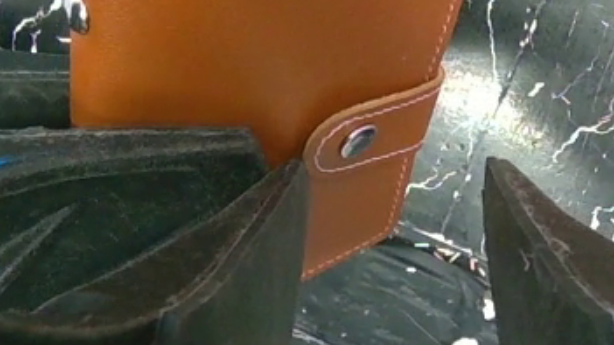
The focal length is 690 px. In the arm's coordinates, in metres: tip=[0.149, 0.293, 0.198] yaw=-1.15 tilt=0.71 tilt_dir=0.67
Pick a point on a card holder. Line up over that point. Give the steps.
Card holder: pixel (289, 14)
Going straight down, the gripper lands at: (409, 158)
Gap right in the image ≈ -0.012 m
Gap up in the image ≈ 0.037 m
Image right, in the arm's axes = (cos(yaw), sin(yaw)) = (cos(-1.15), sin(-1.15)) = (0.408, -0.913)
Image up, in the arm's axes = (-sin(yaw), cos(yaw)) = (0.913, 0.408)
Move = gap right · image right + gap up · image up = -0.012 · (0.408, -0.913) + 0.037 · (0.913, 0.408) = (0.029, 0.026) m
Target = tip + move = (0.149, 0.293) + (0.029, 0.026) = (0.178, 0.319) m
Distance to move = √(0.029² + 0.026²) = 0.039 m
Already lined up (within 0.02 m)? 0.039 ≥ 0.02, so no
